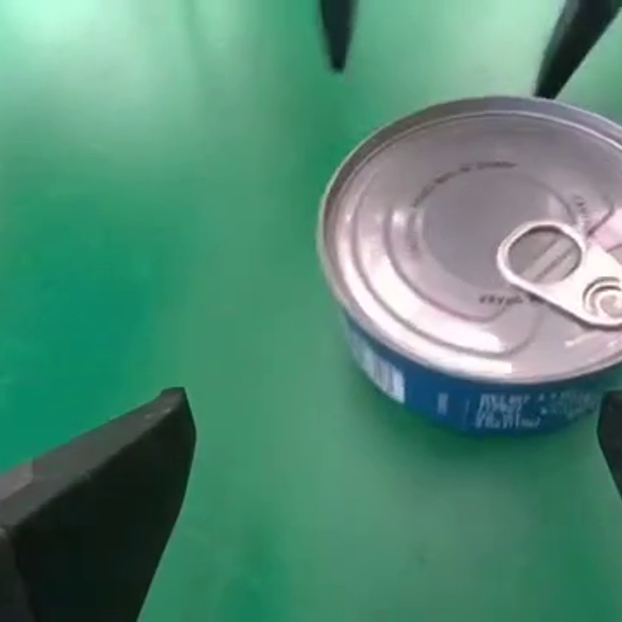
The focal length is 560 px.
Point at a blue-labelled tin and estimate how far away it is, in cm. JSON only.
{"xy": [512, 239], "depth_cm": 12.4}
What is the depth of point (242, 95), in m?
0.213
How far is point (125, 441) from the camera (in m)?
0.081
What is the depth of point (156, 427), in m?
0.089
